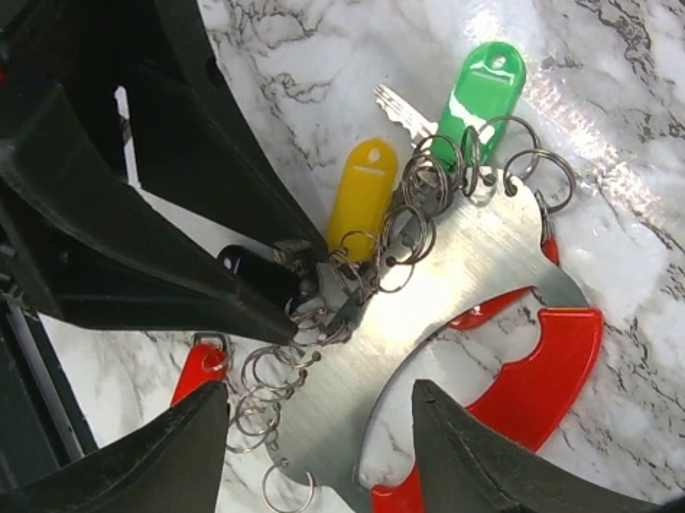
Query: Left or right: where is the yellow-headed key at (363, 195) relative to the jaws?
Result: right
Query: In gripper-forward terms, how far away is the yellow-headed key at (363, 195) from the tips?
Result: 3.8 in
